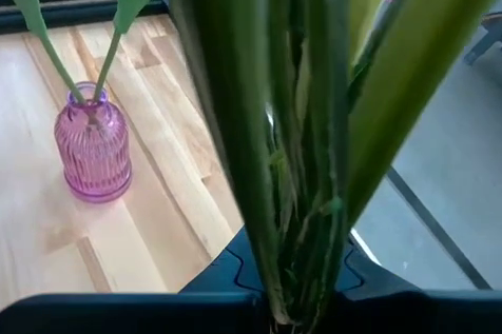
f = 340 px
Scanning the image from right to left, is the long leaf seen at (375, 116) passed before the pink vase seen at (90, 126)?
Yes
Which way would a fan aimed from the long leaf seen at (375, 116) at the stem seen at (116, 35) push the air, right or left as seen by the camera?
Left
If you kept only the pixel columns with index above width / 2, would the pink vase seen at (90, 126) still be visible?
No
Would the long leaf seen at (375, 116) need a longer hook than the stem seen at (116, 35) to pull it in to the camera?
No
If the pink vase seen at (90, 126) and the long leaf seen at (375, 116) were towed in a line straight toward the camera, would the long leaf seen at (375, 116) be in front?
Yes
